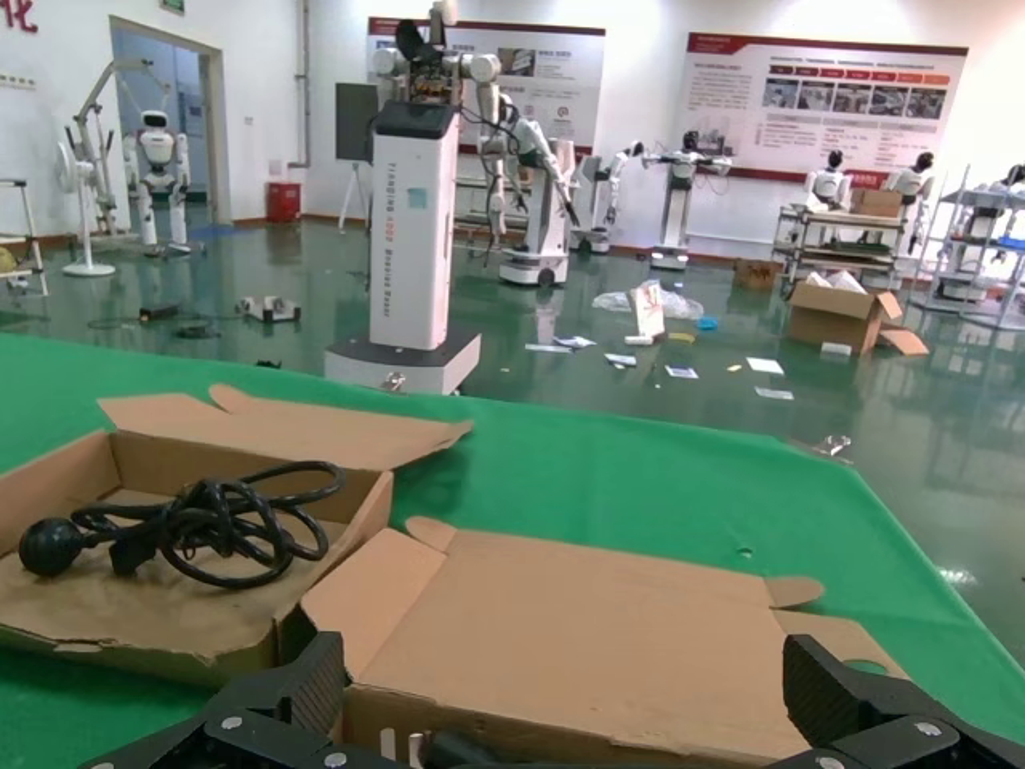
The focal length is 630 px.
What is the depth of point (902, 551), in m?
0.544
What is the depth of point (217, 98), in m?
5.954
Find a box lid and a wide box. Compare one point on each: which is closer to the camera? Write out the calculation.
Box lid: pixel (261, 425), depth ~ 64.3 cm
Wide box: pixel (838, 316), depth ~ 436.1 cm
Depths: 64.3 < 436.1
Closer to the camera: box lid
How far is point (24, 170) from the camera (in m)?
4.432
